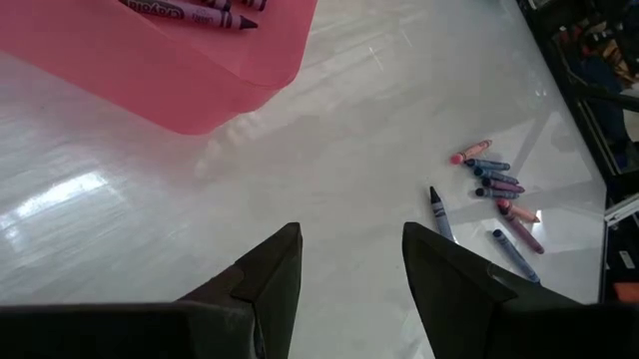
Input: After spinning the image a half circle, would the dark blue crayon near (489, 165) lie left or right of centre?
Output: left
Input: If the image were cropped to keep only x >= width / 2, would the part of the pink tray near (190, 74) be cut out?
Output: yes
